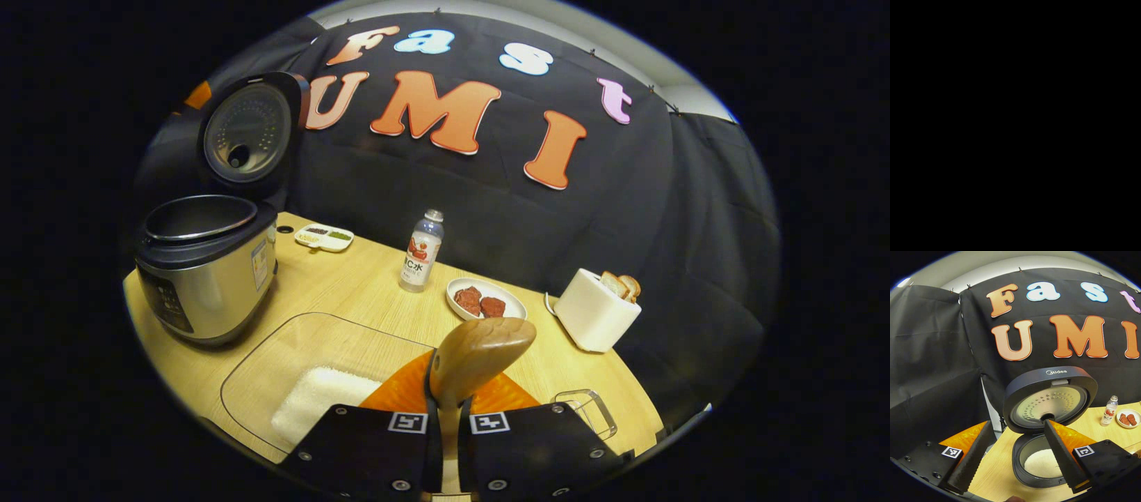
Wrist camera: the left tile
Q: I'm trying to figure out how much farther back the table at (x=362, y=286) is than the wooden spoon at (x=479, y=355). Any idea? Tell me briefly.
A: About 37.6 cm.
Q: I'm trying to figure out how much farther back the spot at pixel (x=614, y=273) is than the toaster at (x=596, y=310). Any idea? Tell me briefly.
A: About 29.1 cm.
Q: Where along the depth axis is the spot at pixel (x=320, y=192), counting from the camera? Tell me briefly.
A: Roughly 71.8 cm.
